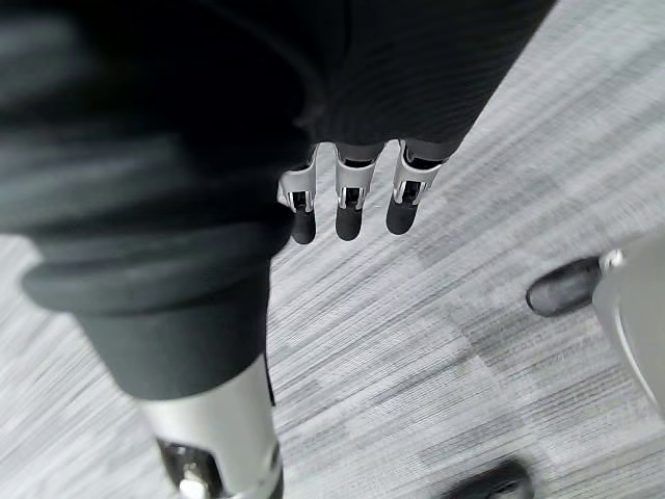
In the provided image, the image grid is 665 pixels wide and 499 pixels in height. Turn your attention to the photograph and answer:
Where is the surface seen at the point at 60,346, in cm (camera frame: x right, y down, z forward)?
(-85.1, 27.3, 101.2)

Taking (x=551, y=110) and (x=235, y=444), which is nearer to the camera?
(x=235, y=444)

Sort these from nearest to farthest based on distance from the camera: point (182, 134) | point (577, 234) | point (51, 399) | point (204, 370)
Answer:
point (182, 134)
point (204, 370)
point (577, 234)
point (51, 399)

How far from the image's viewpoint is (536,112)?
503 mm

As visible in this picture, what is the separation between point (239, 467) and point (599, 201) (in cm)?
60.3

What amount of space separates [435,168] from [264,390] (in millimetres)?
110

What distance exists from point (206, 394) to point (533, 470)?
0.642m

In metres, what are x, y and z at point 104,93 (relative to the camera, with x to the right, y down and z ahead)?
(-0.028, -0.021, 0.039)

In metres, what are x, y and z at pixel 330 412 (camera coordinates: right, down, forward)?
(0.014, 0.299, 0.626)

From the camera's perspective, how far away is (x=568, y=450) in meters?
0.485

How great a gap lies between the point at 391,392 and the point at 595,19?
2.277ft

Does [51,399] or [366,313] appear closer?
[366,313]

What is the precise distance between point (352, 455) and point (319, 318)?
269mm

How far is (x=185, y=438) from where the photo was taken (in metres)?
0.071

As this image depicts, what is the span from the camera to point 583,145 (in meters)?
0.479

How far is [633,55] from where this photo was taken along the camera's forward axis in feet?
1.489

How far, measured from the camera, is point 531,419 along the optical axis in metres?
0.503

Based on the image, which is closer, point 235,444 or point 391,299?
point 235,444

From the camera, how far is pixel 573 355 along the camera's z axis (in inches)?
19.00

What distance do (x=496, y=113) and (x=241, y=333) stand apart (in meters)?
0.610

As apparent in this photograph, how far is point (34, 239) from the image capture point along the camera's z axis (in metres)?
0.048

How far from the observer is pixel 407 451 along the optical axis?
0.570m

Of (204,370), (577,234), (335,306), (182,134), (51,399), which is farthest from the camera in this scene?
(51,399)
